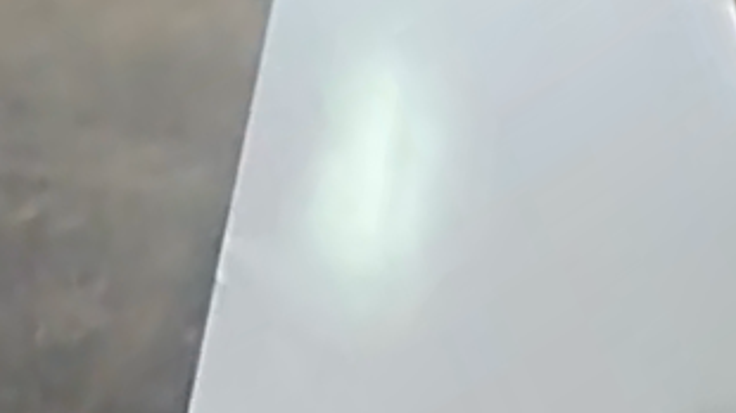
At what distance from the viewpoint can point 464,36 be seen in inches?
48.77

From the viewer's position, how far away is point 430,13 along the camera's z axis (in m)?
1.236

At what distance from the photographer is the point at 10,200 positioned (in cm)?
224.3

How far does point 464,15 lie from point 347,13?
0.111m

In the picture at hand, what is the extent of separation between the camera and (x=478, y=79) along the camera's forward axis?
1234mm

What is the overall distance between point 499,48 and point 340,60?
150 mm

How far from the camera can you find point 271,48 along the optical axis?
1.097m

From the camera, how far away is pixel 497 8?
1.256 m

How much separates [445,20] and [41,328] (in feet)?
3.178

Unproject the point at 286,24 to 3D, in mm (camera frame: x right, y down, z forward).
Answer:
(-63, -139, 1132)

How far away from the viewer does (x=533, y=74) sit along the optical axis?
4.098 feet

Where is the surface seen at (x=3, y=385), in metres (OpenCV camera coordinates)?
(-0.492, 0.242, 1.991)

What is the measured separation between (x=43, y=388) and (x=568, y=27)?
1.037 meters

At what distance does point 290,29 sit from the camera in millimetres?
1135

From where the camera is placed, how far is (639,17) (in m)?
1.249

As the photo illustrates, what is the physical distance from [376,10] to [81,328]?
0.996 meters

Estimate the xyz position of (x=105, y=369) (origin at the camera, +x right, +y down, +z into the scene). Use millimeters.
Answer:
(-365, 227, 2048)

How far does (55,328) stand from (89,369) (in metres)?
0.073
